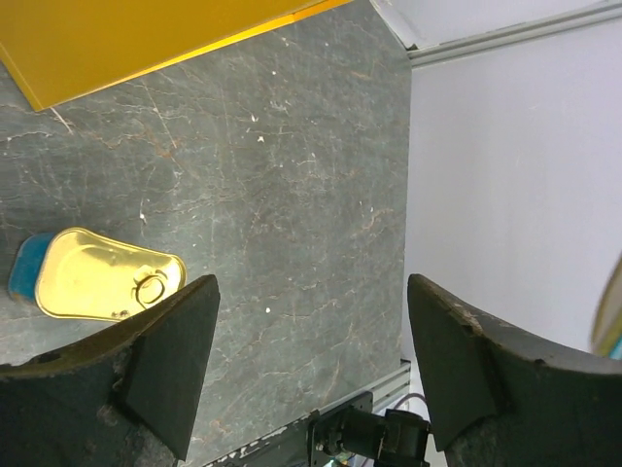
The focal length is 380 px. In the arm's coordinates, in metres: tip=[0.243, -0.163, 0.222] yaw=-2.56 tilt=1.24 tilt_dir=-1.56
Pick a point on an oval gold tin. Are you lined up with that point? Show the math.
Oval gold tin: pixel (95, 276)
Where the gripper would land if lowered vertically: (91, 270)
Offset right in the picture ~ 0.003 m
Offset up in the picture ~ -0.004 m
Picture right, in the arm's axes = (cos(yaw), sin(yaw)) = (cos(-2.56), sin(-2.56)) = (-0.836, -0.549)
Picture up, in the arm's axes = (-sin(yaw), cos(yaw)) = (0.549, -0.836)
Move = offset right * picture right + offset up * picture up = 0.003 * (-0.836, -0.549) + (-0.004) * (0.549, -0.836) = (-0.005, 0.002) m
Goal = tip + move = (0.243, -0.163) + (-0.005, 0.002) = (0.238, -0.161) m
Distance to move = sqrt((-0.005)**2 + 0.002**2) = 0.005 m
Lined up (within 0.02 m)? 0.005 < 0.02, so yes
